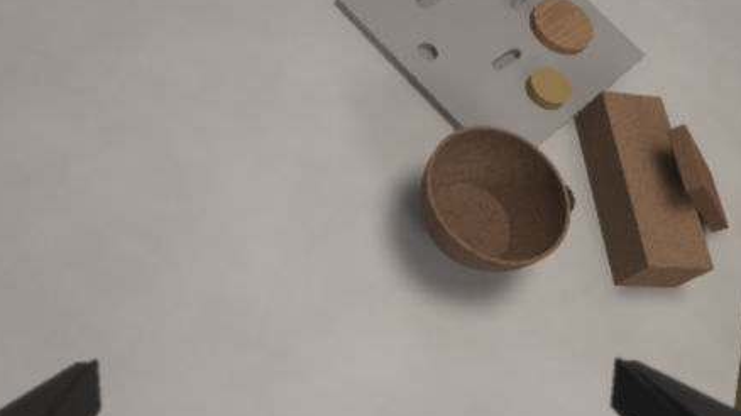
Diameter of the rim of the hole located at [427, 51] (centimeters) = 1.5
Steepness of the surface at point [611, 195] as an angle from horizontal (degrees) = 90
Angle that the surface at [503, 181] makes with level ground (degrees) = 62
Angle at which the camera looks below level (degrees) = 58
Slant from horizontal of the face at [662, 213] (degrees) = 0
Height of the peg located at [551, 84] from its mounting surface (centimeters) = 0.9
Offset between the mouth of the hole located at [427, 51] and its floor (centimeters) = 0.7
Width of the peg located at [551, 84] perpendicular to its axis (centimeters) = 3.2
